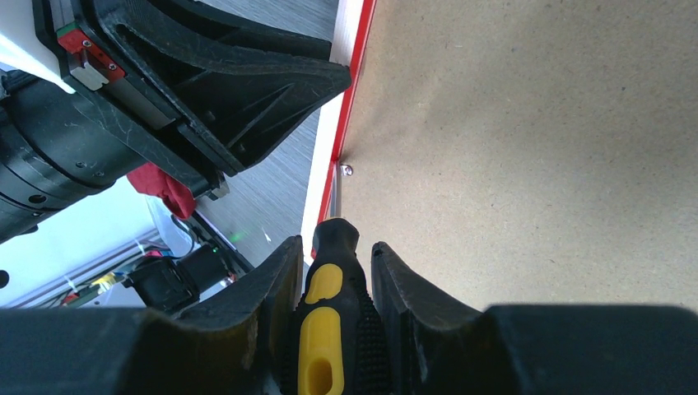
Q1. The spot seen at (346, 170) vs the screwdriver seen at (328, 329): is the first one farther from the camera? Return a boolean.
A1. True

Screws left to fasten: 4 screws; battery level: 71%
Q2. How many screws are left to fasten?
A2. There are 4 screws left to fasten.

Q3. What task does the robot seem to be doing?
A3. Using a hand tool near the board's edge

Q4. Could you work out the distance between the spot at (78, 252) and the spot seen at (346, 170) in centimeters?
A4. The distance of the spot at (78, 252) from the spot seen at (346, 170) is about 73.9 centimeters.

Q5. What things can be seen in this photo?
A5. Yellow and black tool, robot grippers, tan board, red and white edging, red cloth

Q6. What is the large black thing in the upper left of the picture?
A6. Another robot arm's gripper

